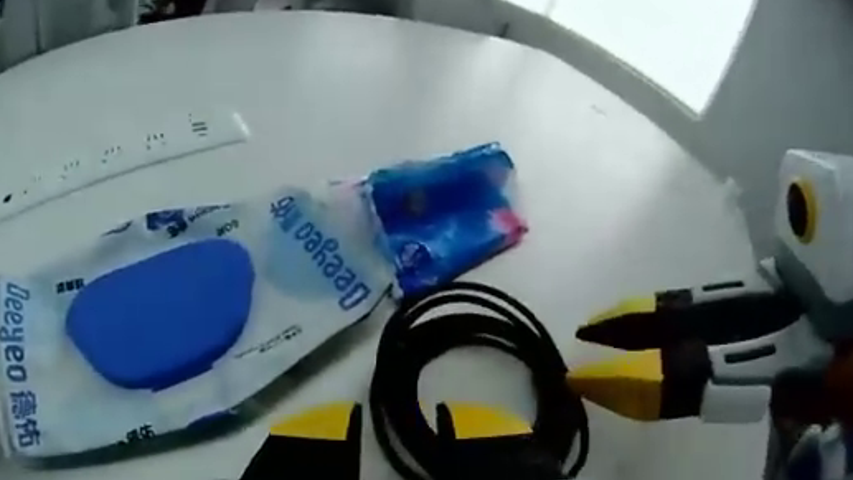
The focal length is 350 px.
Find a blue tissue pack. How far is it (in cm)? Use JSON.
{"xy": [442, 207], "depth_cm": 23.3}
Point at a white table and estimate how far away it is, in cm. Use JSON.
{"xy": [594, 165], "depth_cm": 43.3}
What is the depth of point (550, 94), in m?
0.646
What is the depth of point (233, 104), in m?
0.305
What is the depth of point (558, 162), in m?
0.397
